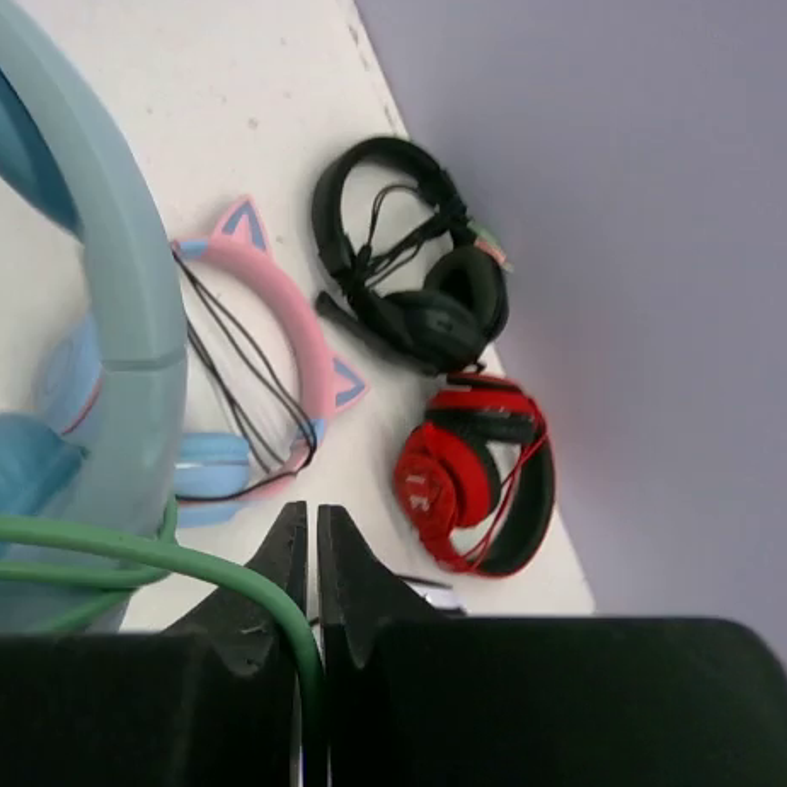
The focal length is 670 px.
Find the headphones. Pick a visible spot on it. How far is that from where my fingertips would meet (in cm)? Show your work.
Where the fingertips would meet: at (309, 515), depth ≈ 14.9 cm
Headphones: at (436, 327), depth ≈ 51.1 cm
Ahead = object depth - fingertip depth = 51.1 - 14.9 = 36.2 cm
Right of the fingertips ≈ 9.2 cm
Down from the fingertips ≈ -8.6 cm
Total distance = √(ahead² + right² + down²) = √(36.2² + 9.2² + (-8.6)²) = 38.3 cm
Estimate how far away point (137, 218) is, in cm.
11.0
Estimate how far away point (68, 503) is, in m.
0.122
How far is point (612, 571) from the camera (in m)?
0.666
